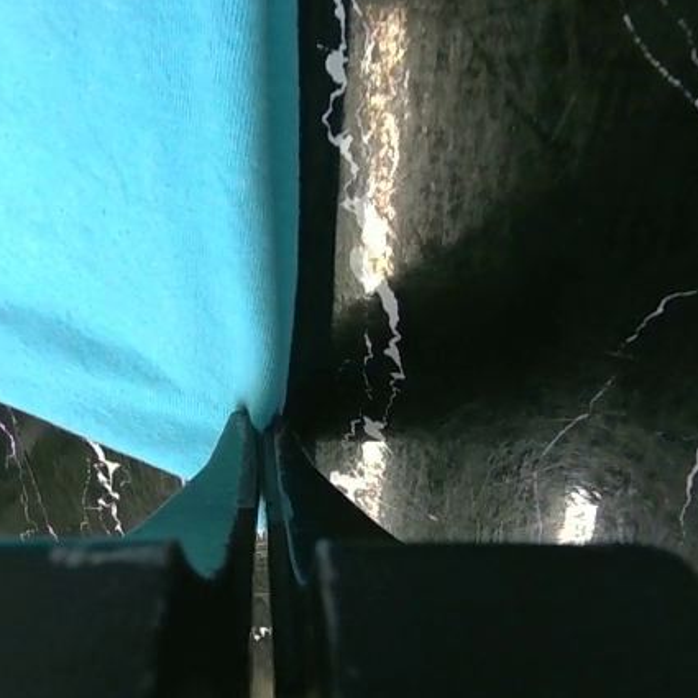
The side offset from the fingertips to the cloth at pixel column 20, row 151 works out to 5.1 centimetres to the left.
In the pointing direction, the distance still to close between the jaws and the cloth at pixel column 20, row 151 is 3.8 centimetres.
